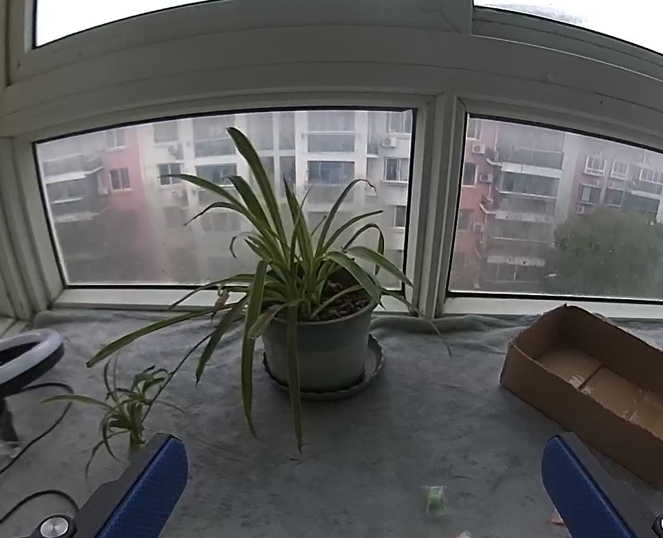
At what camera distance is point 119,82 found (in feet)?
1.569

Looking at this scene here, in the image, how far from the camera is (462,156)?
0.540 metres

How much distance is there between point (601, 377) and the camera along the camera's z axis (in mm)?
477

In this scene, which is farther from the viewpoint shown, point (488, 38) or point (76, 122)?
point (76, 122)

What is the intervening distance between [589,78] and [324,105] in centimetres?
35.0

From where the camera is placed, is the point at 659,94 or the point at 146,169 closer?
the point at 659,94

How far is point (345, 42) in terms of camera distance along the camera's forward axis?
443mm

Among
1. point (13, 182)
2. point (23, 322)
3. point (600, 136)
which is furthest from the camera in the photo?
point (23, 322)

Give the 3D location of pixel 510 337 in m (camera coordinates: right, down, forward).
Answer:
(0.261, 0.097, 0.572)

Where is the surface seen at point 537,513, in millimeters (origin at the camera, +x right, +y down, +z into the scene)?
(193, 228, 314)

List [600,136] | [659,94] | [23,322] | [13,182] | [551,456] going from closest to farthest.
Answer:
[551,456], [659,94], [600,136], [13,182], [23,322]

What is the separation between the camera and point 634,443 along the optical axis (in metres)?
0.327

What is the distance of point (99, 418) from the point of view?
0.438 metres

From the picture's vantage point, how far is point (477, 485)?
354 millimetres

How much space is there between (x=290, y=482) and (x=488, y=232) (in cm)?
44.7

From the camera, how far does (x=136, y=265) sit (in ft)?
2.226

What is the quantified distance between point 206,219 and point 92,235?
0.229m

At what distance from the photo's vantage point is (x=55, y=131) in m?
0.545

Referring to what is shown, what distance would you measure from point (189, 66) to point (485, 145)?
406mm

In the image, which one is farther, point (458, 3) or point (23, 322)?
point (23, 322)

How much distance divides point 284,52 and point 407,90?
0.499 ft

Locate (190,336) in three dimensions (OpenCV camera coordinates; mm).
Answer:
(-209, 96, 596)

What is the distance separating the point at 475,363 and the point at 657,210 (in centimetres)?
42.1
